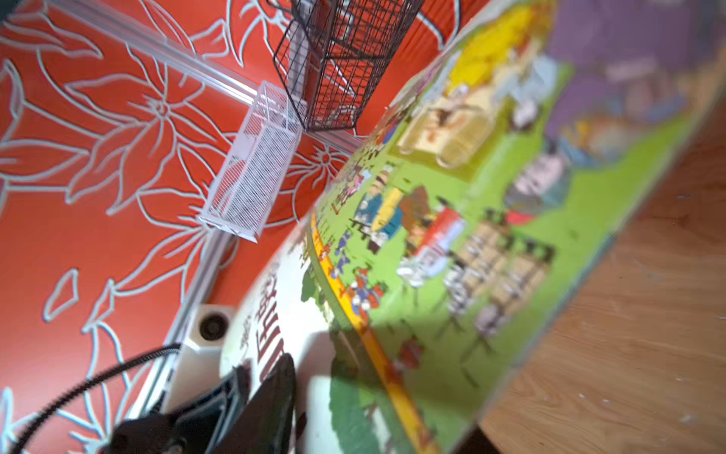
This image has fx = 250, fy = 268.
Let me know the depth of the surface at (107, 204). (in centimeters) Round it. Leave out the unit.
50
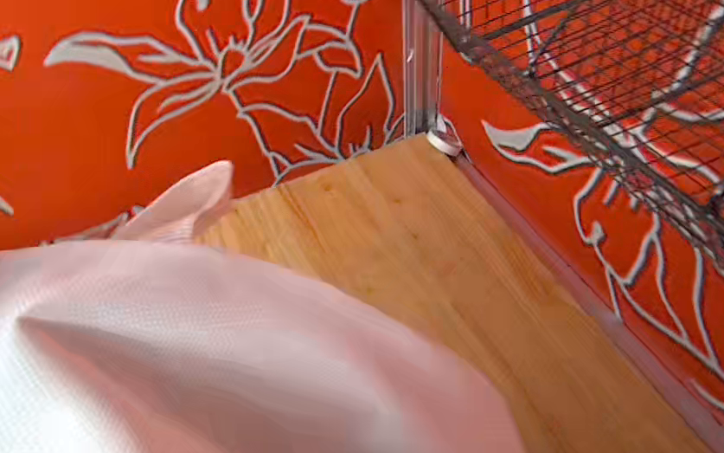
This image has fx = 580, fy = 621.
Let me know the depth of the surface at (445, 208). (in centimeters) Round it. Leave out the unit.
73
